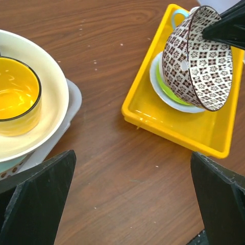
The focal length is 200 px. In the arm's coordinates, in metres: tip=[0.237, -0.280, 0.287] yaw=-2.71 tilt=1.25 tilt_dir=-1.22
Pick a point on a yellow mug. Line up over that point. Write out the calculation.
Yellow mug: pixel (7, 94)
Where the gripper would land: (105, 188)
Offset right in the picture ≈ -0.166 m
Offset up in the picture ≈ 0.126 m
Picture right, in the arm's axes = (cos(yaw), sin(yaw)) = (cos(-2.71), sin(-2.71)) = (-0.908, -0.418)
Picture up, in the arm's axes = (-sin(yaw), cos(yaw)) = (0.418, -0.908)
Move = offset right × picture right + offset up × picture up = -0.166 × (-0.908, -0.418) + 0.126 × (0.418, -0.908) = (0.203, -0.045) m
Target = tip + move = (0.237, -0.280) + (0.203, -0.045) = (0.440, -0.325) m
Length of the move = √(0.203² + (-0.045)²) = 0.208 m
Lined up already (within 0.02 m)? 0.208 ≥ 0.02, so no
